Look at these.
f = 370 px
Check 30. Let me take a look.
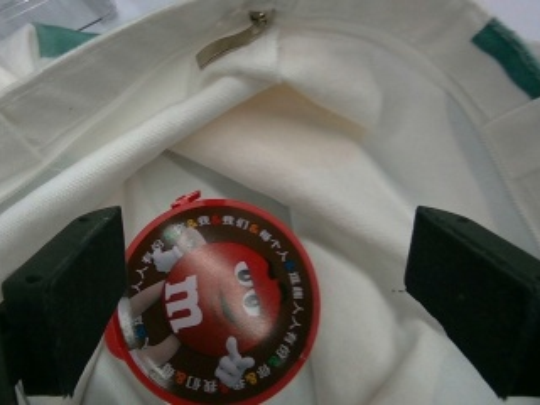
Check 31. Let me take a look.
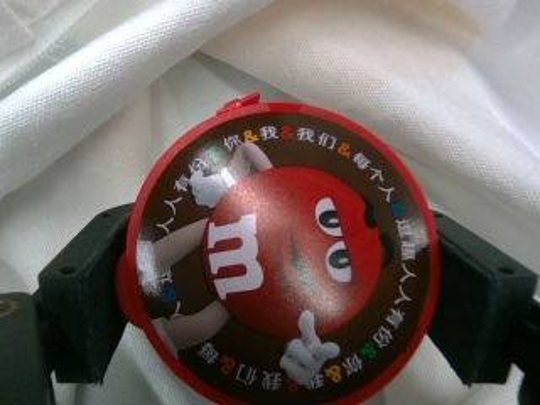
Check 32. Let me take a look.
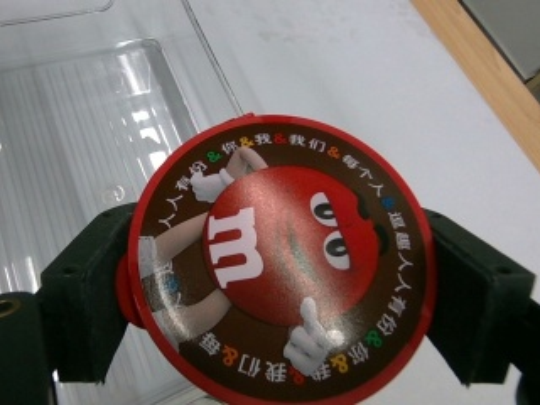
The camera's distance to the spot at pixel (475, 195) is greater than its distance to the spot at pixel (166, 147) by 6 cm.
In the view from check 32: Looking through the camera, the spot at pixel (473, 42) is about 44 cm away.
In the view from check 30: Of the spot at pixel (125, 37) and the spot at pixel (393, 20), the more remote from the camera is the spot at pixel (393, 20).
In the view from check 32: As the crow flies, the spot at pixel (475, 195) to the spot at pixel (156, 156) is 26 cm.
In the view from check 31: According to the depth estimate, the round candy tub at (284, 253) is 7 cm from the camera.
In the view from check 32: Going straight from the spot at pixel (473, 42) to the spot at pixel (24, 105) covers 46 cm.
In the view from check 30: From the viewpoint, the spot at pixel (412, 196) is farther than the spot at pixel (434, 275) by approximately 9 cm.
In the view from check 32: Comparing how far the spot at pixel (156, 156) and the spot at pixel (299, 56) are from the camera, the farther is the spot at pixel (299, 56).
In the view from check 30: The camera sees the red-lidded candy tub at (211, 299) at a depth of 11 cm.
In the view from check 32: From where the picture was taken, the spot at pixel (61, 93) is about 26 cm away.
